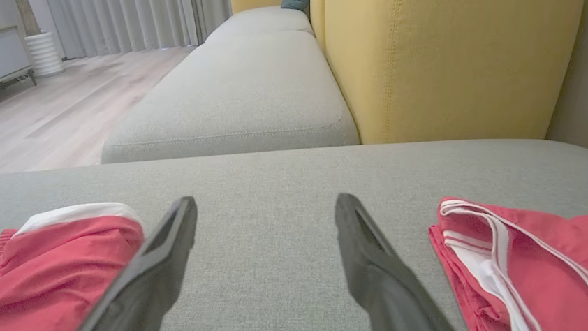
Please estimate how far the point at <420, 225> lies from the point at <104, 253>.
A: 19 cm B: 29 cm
B
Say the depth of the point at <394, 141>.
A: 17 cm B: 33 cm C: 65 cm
C
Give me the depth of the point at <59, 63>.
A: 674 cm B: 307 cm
B
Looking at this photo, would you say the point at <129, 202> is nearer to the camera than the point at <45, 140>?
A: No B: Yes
B
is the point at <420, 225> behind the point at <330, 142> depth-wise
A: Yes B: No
B
